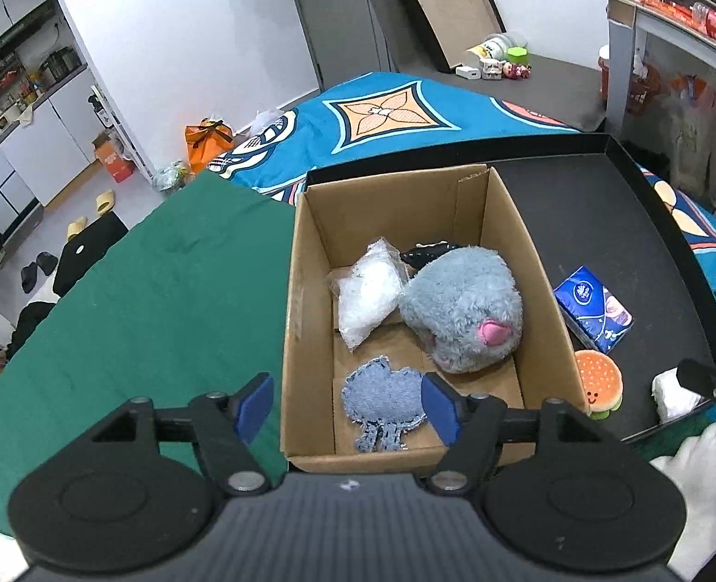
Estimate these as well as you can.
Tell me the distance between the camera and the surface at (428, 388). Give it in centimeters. 12.8 cm
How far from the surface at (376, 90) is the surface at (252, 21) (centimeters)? 103.8 cm
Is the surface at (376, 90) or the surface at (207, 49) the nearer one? the surface at (376, 90)
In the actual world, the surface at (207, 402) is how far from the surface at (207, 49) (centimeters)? 145.9 cm
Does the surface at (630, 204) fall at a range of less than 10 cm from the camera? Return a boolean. false
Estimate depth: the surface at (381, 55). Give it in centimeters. 110.6 cm
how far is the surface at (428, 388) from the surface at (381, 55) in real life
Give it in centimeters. 135.8 cm
